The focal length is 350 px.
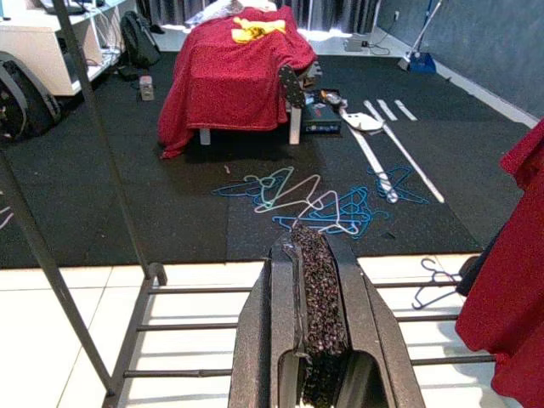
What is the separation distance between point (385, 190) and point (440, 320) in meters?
0.674

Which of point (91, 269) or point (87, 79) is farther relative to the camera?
point (91, 269)

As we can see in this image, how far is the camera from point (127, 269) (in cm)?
107.6

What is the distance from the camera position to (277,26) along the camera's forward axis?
4.847 feet

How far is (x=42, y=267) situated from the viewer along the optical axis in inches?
19.79

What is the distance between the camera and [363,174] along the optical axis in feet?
5.004

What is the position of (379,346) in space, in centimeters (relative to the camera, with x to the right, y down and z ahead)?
(2.1, 2.9, 6.8)

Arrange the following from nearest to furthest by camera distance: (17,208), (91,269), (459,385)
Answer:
1. (17,208)
2. (459,385)
3. (91,269)

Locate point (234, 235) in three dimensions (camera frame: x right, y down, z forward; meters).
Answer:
(-0.131, 0.122, 1.196)

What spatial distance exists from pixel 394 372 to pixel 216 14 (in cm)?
194.1

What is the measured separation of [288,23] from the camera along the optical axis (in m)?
1.657

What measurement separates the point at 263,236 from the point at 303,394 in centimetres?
111.5

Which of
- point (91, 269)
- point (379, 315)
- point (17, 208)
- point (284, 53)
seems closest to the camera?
point (379, 315)

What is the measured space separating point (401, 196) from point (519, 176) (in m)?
0.756

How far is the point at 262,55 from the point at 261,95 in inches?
6.47

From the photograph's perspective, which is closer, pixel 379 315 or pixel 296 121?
pixel 379 315

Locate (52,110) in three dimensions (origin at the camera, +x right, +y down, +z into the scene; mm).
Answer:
(-1080, -439, 1697)

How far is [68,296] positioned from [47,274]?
0.166ft

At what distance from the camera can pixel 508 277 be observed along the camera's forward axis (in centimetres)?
67.4

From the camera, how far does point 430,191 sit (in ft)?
4.751

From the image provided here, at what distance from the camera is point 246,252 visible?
1.137m

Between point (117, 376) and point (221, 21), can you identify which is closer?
point (117, 376)

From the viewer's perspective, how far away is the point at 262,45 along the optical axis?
1402 mm
